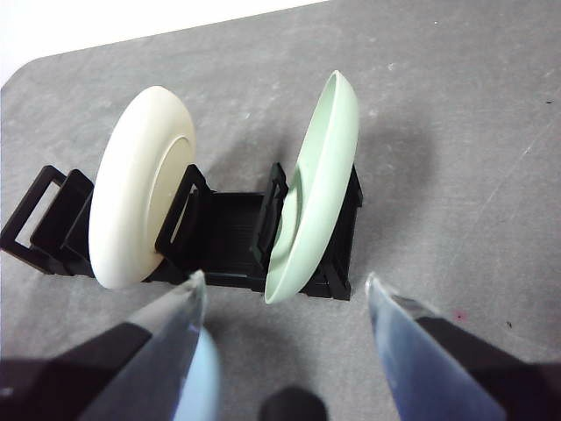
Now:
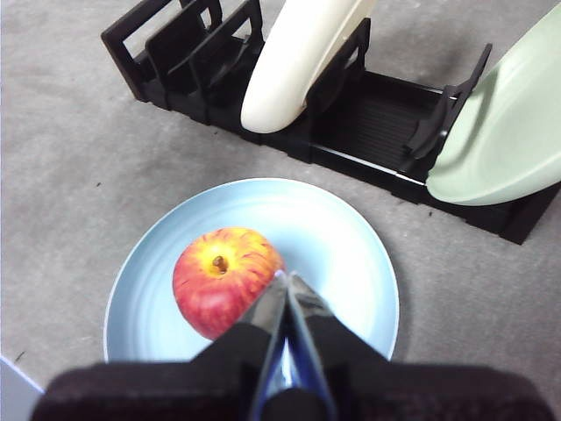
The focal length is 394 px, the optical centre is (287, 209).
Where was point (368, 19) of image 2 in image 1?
[193, 165]
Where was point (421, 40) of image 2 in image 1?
[255, 147]
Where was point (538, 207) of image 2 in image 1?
[335, 278]
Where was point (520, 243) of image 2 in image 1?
[348, 299]
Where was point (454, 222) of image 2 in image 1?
[301, 298]
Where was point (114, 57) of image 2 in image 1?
[12, 254]
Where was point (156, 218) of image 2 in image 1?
hidden
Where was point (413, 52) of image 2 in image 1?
[250, 159]
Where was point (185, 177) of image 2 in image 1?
[95, 332]
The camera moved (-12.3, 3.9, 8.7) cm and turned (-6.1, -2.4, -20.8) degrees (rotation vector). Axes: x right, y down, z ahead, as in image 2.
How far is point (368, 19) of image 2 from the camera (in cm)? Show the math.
Same point in image 1: (193, 165)
Lens distortion: small
With the camera's turn undone = (193, 165) rotated by (6.1, 2.4, 20.8) degrees = (238, 95)
Disparity in x = 238 − 368 = -130 px
Pixels from centre = 238 − 287 = -49 px
Depth = (focal length × move right − pixels from centre × move ahead) / disparity = (394 × (-12.3) − (-49) × 8.7) / (-130) = (-4846.2 − (-426.3)) / (-130) = -4419.9 / (-130) = 34.0 cm
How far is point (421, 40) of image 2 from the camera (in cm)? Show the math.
Same point in image 1: (255, 147)
Lens distortion: small
With the camera's turn undone = (255, 147) rotated by (6.1, 2.4, 20.8) degrees = (303, 100)
Disparity in x = 303 − 421 = -118 px
Pixels from centre = 303 − 287 = 16 px
Depth = (focal length × move right − pixels from centre × move ahead) / disparity = (394 × (-12.3) − 16 × 8.7) / (-118) = (-4846.2 − 139.2) / (-118) = -4985.4 / (-118) = 42.2 cm
